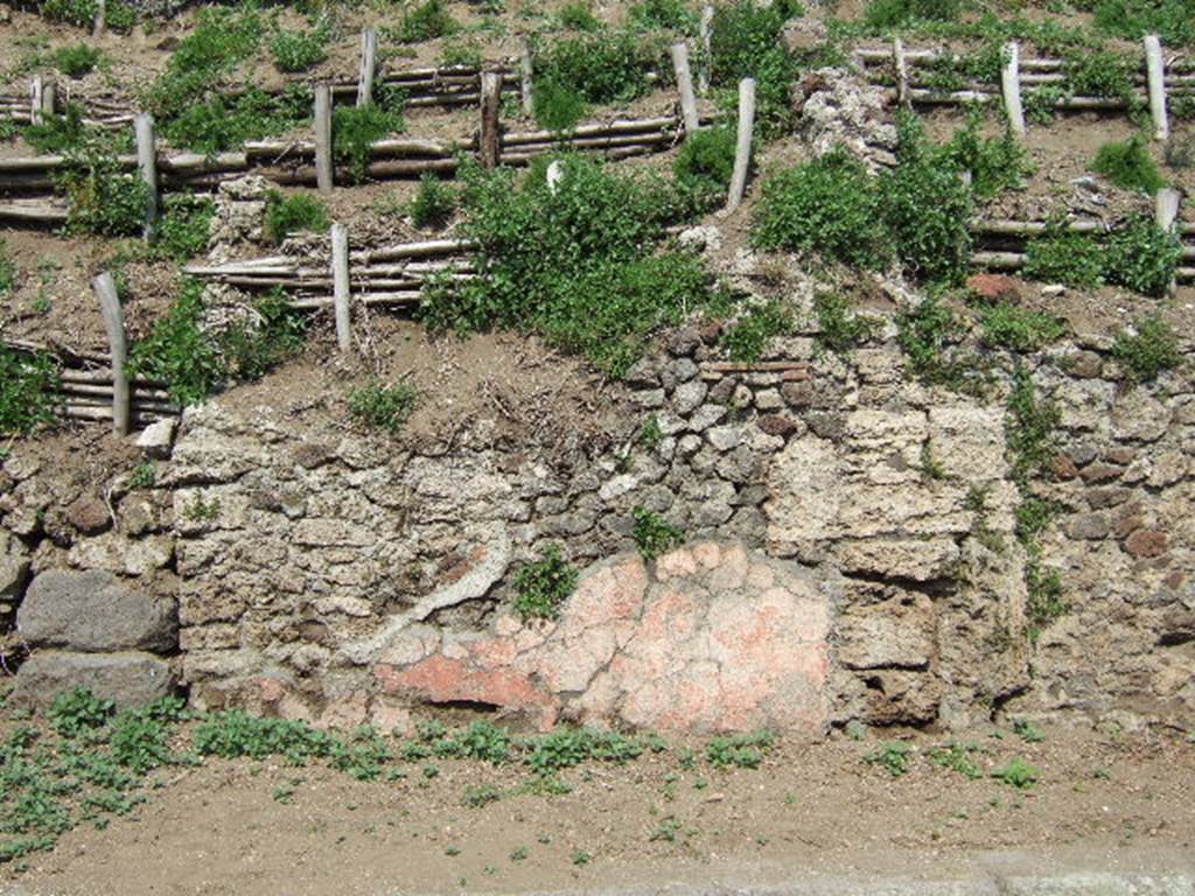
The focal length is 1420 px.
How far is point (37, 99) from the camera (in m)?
9.359
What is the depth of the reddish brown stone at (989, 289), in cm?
795.7
